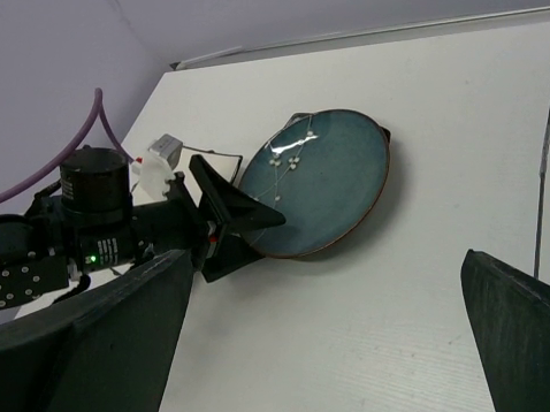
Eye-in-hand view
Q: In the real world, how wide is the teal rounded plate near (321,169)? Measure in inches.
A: 8.3 in.
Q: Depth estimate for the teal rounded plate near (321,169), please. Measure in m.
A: 0.566 m.
